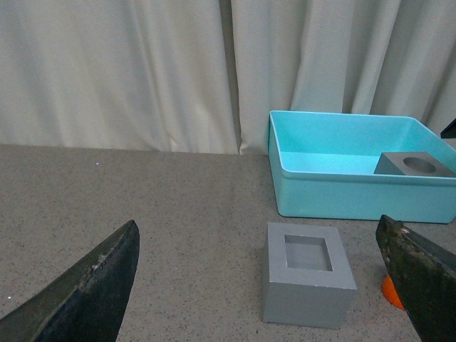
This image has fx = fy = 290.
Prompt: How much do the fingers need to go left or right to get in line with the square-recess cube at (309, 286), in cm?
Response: Looks like 7.5cm to the right.

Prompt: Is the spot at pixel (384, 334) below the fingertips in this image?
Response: Yes.

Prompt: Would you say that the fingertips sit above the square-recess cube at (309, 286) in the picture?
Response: Yes.

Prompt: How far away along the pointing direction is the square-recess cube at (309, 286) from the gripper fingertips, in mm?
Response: 117mm.

